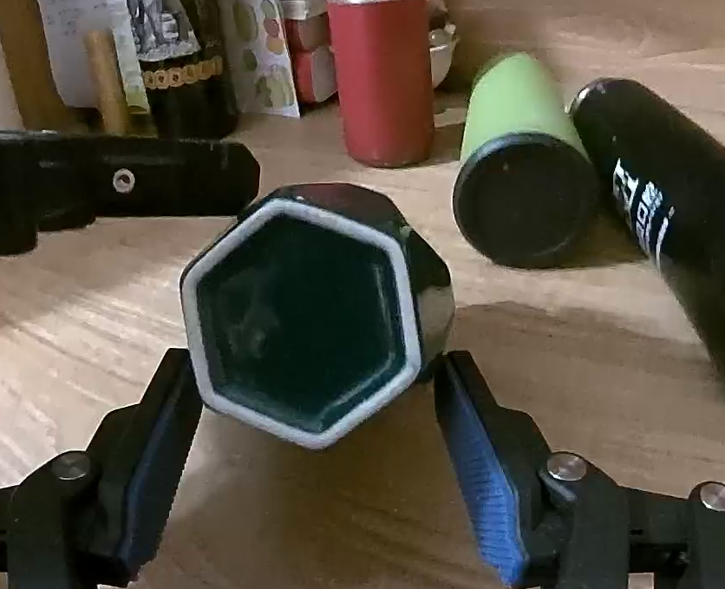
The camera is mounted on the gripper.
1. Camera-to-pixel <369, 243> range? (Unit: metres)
Depth: 0.097 meters.
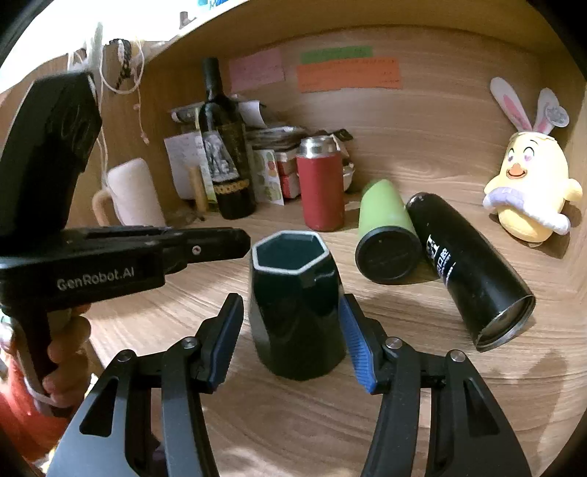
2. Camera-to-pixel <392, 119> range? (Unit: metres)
Depth: 0.340 meters.
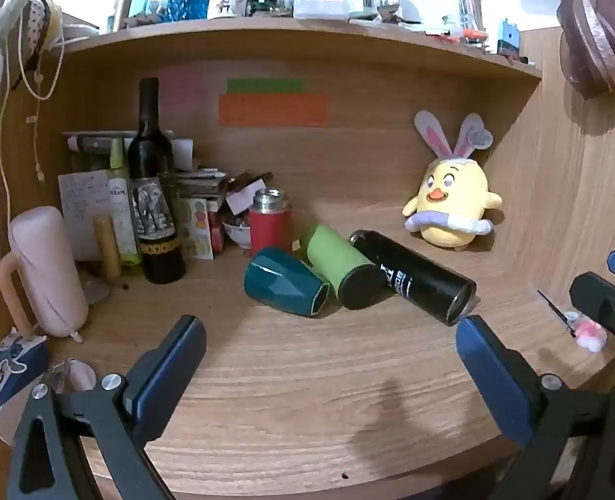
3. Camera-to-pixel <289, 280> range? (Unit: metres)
Depth: 0.346 meters.
